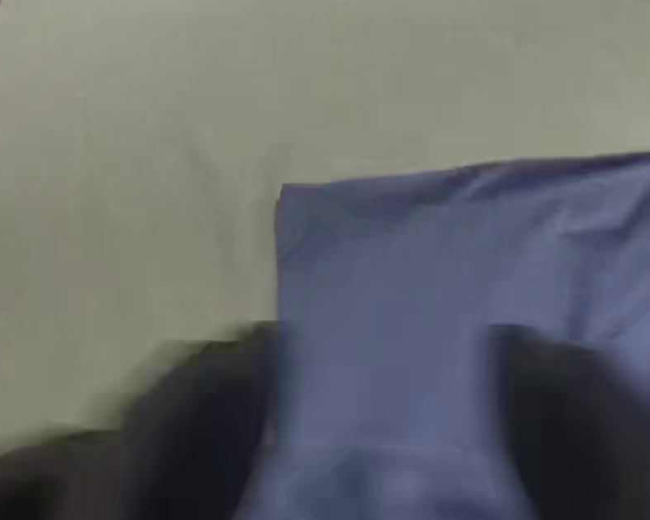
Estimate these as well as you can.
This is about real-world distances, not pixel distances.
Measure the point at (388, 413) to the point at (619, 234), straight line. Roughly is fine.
About 158 mm, straight-line.
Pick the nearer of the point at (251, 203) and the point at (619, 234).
Pretty sure it's the point at (619, 234).
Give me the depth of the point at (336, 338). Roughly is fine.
Its depth is about 229 mm.
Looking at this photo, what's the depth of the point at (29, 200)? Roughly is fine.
I'd estimate 326 mm.
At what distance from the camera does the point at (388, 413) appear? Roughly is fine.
Approximately 202 mm.
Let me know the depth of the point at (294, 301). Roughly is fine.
Looks like 246 mm.
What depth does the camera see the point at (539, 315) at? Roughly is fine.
Its depth is about 217 mm.
